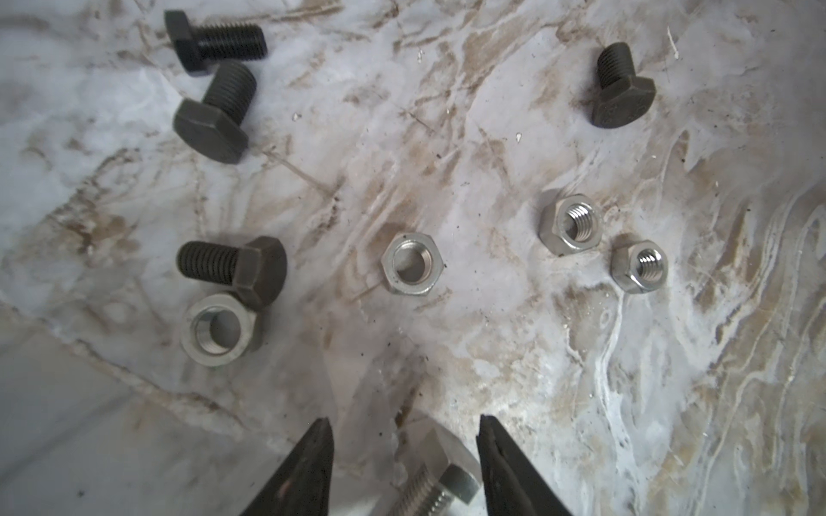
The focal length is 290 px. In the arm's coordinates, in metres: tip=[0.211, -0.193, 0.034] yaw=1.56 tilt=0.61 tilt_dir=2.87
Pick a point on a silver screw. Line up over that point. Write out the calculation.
Silver screw: pixel (446, 489)
Going straight down, the gripper lands at: (397, 405)
Error right in the image: about 0.014 m
Error up in the image: about -0.021 m
Image right, in the arm's axes = (cos(yaw), sin(yaw)) = (cos(1.56), sin(1.56)) = (0.011, 1.000)
Image up, in the arm's axes = (-sin(yaw), cos(yaw)) = (-1.000, 0.011)
Move = error right * image right + error up * image up = 0.014 * (0.011, 1.000) + (-0.021) * (-1.000, 0.011) = (0.021, 0.014) m
Target = tip + move = (0.211, -0.193) + (0.021, 0.014) = (0.232, -0.179) m
Distance to move = sqrt(0.021^2 + 0.014^2) = 0.025 m
Already lined up (within 0.02 m)? 0.025 >= 0.02, so no
